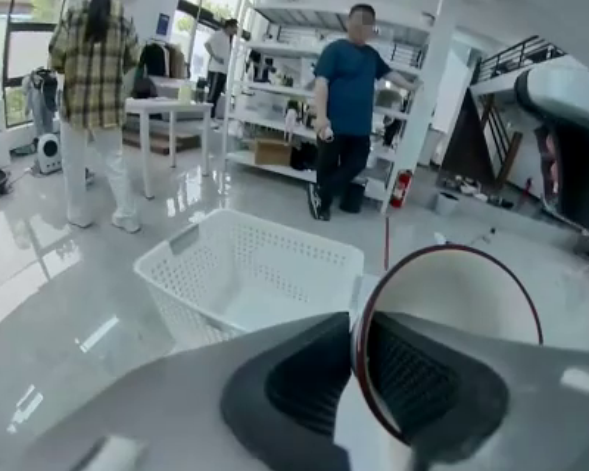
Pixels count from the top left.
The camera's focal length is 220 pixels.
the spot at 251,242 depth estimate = 0.55 m
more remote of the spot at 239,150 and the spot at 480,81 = the spot at 480,81
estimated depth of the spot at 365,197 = 2.47 m
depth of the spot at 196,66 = 4.83 m
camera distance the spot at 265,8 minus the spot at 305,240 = 1.14 m
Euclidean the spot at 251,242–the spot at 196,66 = 6.54 m
